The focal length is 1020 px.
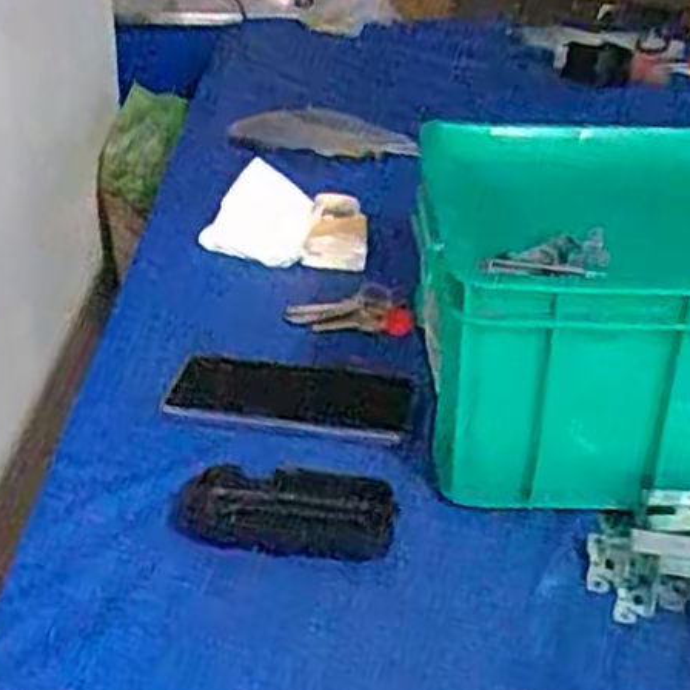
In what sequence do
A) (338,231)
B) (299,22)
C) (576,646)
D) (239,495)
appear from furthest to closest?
(299,22) → (338,231) → (239,495) → (576,646)

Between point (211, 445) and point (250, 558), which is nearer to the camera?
point (250, 558)

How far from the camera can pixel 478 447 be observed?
1.959 feet

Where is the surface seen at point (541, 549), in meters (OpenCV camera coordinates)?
(0.105, 0.109, 0.556)

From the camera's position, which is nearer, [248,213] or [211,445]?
[211,445]

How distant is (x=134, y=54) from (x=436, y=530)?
4.680 ft

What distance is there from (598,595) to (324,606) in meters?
0.14

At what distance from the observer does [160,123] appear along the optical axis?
1.55m

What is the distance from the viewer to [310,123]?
3.773 feet

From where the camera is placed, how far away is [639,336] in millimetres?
540

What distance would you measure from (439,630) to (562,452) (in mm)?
129

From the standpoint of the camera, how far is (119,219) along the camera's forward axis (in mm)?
1591

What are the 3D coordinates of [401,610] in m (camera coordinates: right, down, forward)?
(0.029, 0.137, 0.537)

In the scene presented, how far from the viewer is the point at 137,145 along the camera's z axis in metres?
1.56

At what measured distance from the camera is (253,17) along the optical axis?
6.665 feet

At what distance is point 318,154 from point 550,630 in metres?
0.71

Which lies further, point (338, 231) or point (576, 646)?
point (338, 231)

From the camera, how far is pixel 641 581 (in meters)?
0.54

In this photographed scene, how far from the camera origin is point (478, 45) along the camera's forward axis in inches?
70.71

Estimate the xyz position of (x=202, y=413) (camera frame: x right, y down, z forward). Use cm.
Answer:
(-9.3, 4.5, 66.6)

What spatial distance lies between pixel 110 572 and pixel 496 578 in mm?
207

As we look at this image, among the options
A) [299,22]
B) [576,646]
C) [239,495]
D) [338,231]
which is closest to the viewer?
[576,646]

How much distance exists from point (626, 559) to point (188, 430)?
0.911ft
